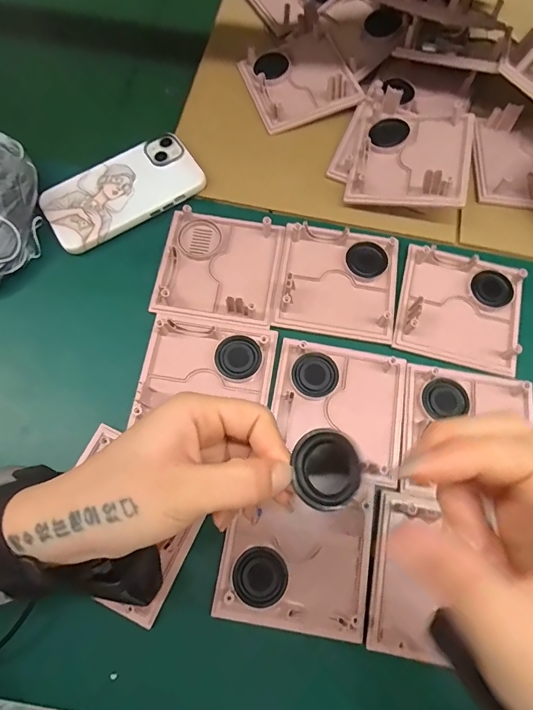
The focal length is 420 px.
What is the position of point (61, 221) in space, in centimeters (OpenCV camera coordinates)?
(-19.1, -12.4, 38.9)

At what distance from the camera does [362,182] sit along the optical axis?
39.1 centimetres

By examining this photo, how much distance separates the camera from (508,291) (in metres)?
0.379

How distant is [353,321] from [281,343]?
7.0cm

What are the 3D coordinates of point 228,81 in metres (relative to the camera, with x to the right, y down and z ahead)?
(-0.042, -0.304, 0.464)

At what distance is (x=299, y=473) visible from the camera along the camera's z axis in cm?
19.8

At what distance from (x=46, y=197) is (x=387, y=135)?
33.3cm

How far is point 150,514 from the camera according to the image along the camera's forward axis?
0.580 feet

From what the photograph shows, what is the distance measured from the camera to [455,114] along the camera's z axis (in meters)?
0.400

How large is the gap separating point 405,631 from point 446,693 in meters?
0.044

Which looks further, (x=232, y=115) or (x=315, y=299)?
(x=232, y=115)

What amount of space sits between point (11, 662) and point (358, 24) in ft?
2.197

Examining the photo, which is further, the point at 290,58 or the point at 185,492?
the point at 290,58

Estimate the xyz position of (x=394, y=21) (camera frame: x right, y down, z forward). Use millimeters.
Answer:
(138, -358, 448)

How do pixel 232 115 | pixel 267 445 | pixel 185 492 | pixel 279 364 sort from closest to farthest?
pixel 185 492 < pixel 267 445 < pixel 279 364 < pixel 232 115

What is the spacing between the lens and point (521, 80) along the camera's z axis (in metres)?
0.391

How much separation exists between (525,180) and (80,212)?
442mm

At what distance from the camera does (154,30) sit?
0.524 m

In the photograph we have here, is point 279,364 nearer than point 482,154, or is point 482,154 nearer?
point 279,364

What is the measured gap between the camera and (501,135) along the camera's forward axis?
1.435 ft

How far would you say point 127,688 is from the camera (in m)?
0.312

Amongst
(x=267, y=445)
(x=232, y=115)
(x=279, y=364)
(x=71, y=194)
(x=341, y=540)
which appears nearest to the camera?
(x=267, y=445)

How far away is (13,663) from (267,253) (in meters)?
0.373
